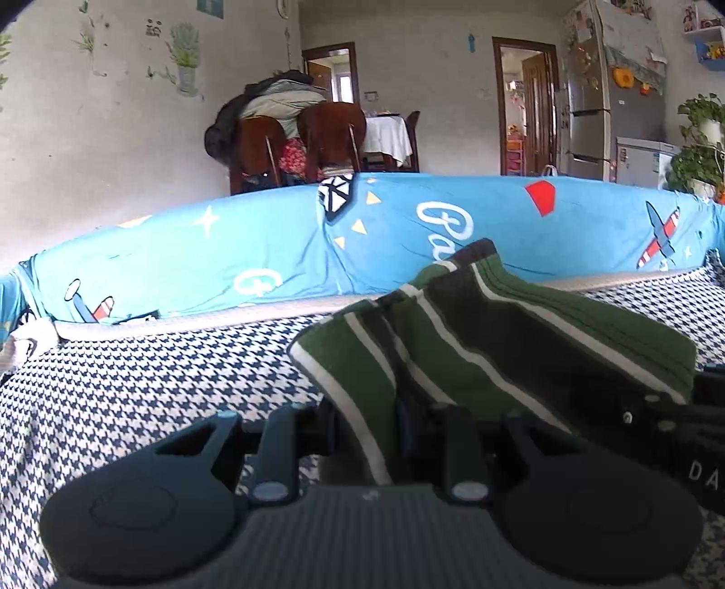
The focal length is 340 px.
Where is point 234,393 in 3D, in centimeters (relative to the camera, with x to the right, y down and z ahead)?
(-15.5, 9.2, 35.9)

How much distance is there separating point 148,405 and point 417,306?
1.161 ft

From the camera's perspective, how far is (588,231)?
0.502 meters

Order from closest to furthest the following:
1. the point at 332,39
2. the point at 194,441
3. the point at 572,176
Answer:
the point at 194,441, the point at 572,176, the point at 332,39

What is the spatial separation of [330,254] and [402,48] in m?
4.265

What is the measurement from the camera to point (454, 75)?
3348mm

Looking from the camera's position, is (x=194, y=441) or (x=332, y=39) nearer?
(x=194, y=441)

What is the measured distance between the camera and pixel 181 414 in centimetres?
33.2

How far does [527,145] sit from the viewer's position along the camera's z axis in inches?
153.73

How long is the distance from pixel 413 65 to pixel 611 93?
8.785ft

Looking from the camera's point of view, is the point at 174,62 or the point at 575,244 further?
the point at 174,62

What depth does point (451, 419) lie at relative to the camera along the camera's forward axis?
87 mm

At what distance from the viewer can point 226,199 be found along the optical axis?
1.641 feet

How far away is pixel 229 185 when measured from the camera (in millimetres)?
1883

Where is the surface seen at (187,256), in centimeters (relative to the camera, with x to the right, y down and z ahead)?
(-30.2, -9.4, 49.8)

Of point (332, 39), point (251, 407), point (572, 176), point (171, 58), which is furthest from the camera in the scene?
point (332, 39)

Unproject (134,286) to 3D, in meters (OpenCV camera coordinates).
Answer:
(-0.427, -0.048, 0.505)

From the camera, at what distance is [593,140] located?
1858mm

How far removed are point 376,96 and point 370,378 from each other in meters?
4.461

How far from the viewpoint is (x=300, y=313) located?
0.493 m

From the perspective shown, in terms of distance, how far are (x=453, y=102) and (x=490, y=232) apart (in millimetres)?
3999

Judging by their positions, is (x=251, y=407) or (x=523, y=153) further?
(x=523, y=153)

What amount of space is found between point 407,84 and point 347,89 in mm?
781
